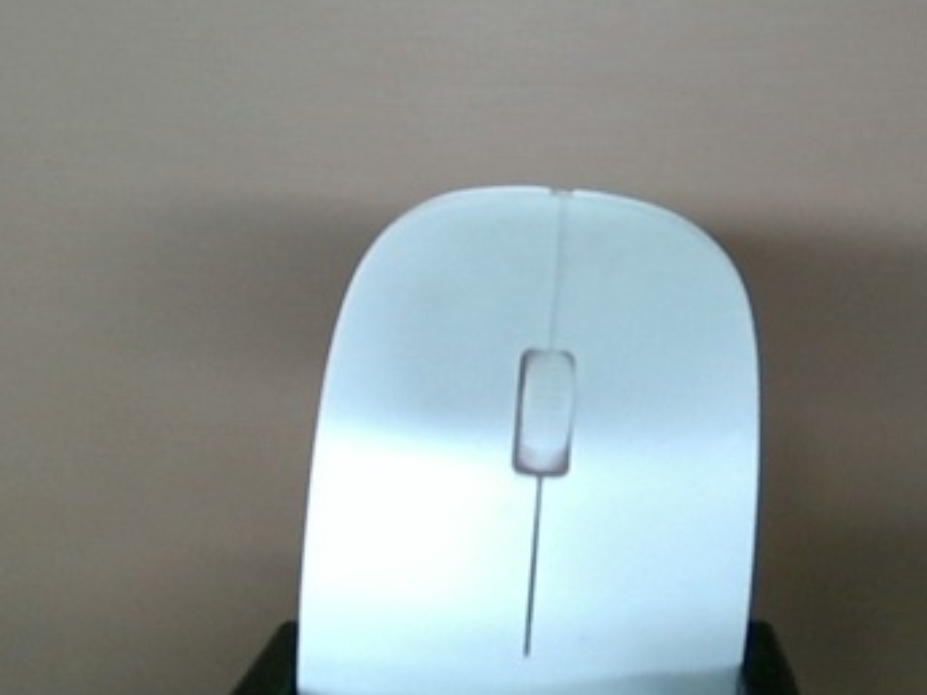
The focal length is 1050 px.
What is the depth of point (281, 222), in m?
0.197
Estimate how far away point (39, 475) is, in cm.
20.6
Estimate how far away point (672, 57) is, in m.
0.190
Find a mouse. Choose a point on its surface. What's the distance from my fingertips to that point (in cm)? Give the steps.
Where the fingertips would meet: pixel (522, 673), depth ≈ 16.4 cm
Mouse: pixel (534, 507), depth ≈ 13.3 cm
Forward = object depth − fingertip depth = 13.3 − 16.4 = -3.1 cm
Right of the fingertips ≈ 0.4 cm
Down from the fingertips ≈ -3.3 cm
Total distance = √(forward² + right² + down²) = √((-3.1)² + 0.4² + (-3.3)²) = 4.5 cm
